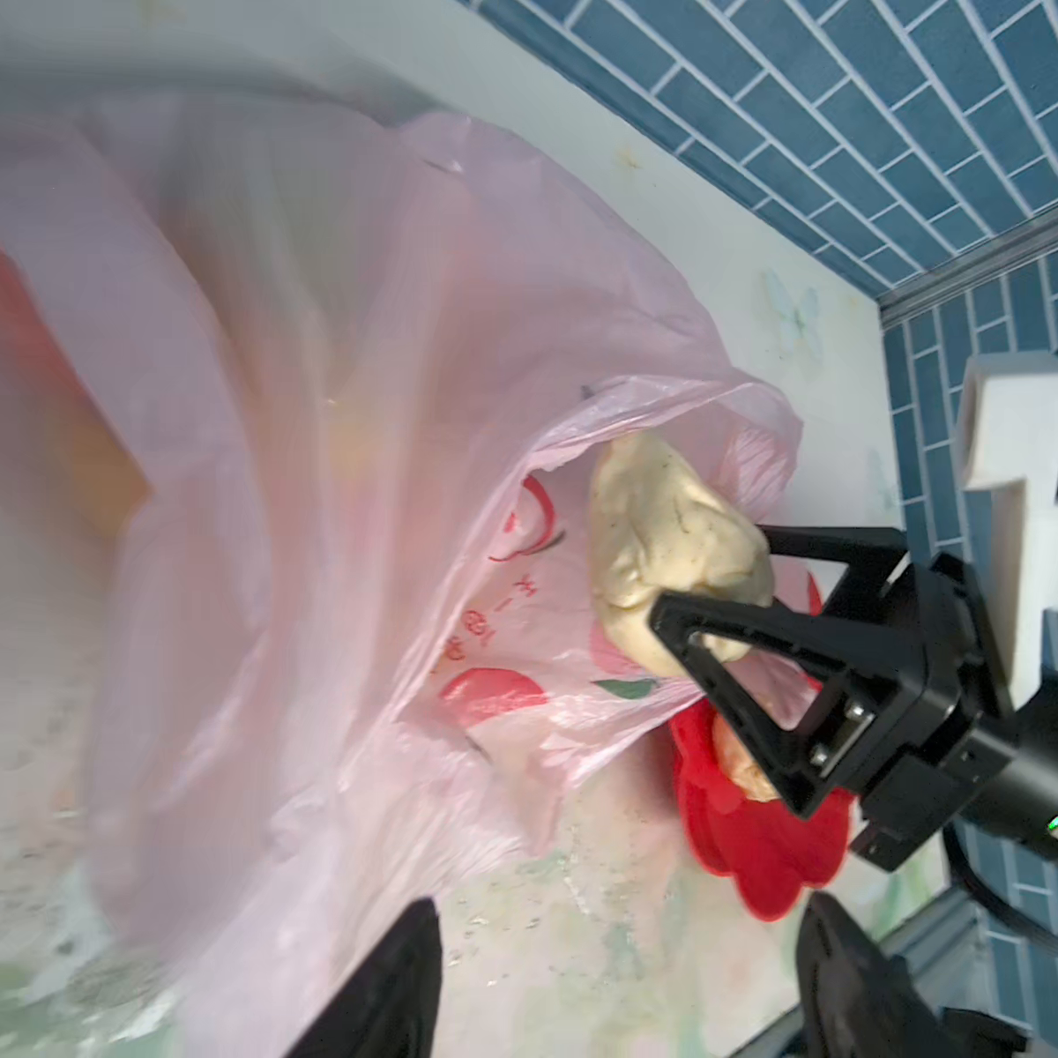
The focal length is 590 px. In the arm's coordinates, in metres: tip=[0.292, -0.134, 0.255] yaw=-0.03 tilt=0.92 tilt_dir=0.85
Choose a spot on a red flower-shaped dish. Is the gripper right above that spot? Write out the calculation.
Red flower-shaped dish: pixel (758, 846)
Going straight down, the gripper lands at: (272, 782)
Offset right in the image ≈ 0.342 m
Offset up in the image ≈ -0.071 m
Image right, in the arm's axes = (cos(yaw), sin(yaw)) = (cos(-0.03), sin(-0.03)) = (1.000, -0.030)
Image up, in the arm's axes = (-sin(yaw), cos(yaw)) = (0.030, 1.000)
Move = offset right × image right + offset up × image up = 0.342 × (1.000, -0.030) + (-0.071) × (0.030, 1.000) = (0.340, -0.081) m
Target = tip + move = (0.292, -0.134) + (0.340, -0.081) = (0.632, -0.215) m
Length of the move = √(0.340² + (-0.081)²) = 0.350 m
Lined up (within 0.02 m)? 0.350 ≥ 0.02, so no
